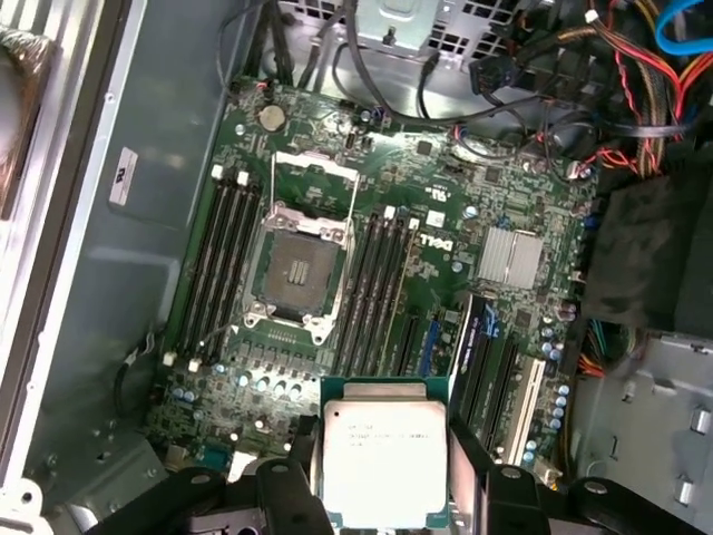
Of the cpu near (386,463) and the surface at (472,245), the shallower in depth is the cpu near (386,463).
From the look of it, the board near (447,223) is 35.2 cm from the camera.
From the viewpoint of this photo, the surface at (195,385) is 34.8 cm away.
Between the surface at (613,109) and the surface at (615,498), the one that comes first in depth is the surface at (615,498).
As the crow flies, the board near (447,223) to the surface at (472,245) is 2.7 cm.
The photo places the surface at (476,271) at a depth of 34.8 cm.
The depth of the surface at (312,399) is 34.7 cm.
